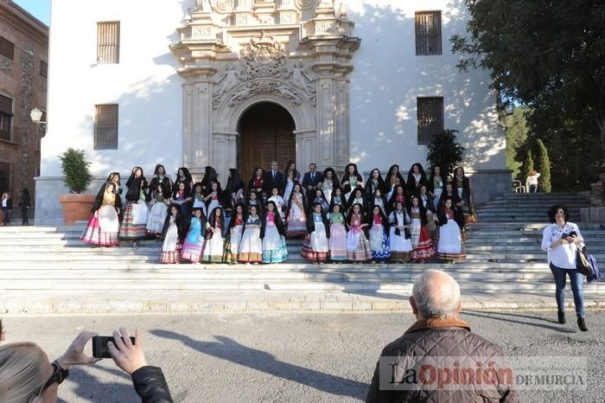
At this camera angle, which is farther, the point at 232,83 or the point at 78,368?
the point at 232,83

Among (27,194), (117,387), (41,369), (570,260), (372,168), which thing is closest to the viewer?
(41,369)

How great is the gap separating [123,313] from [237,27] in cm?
1104

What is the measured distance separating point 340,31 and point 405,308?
10.6 meters

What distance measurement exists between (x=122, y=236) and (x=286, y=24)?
29.8 ft

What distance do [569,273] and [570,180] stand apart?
2102 cm

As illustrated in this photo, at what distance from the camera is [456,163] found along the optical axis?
46.2 ft

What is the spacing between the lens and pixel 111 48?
15539 mm

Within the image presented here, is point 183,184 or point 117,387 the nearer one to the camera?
point 117,387

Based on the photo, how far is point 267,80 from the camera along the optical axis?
1476 centimetres

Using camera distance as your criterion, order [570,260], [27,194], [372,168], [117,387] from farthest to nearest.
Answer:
[27,194], [372,168], [570,260], [117,387]

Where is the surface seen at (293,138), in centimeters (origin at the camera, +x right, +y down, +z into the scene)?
(-36, -251, 1675)

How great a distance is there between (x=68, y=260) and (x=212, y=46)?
8.51 m

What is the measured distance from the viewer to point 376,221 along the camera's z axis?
32.1 ft

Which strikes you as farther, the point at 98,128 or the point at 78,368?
the point at 98,128

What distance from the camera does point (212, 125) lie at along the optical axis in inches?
590

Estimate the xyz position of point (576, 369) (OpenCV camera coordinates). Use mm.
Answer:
(2903, 1778, 4426)

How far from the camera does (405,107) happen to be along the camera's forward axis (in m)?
14.7

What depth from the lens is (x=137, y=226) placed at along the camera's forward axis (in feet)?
35.5

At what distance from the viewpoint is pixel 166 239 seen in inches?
380

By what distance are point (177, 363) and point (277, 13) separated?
13194mm

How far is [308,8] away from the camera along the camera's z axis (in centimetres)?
1495

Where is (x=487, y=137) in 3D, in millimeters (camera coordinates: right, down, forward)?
(6370, -2183, 14375)
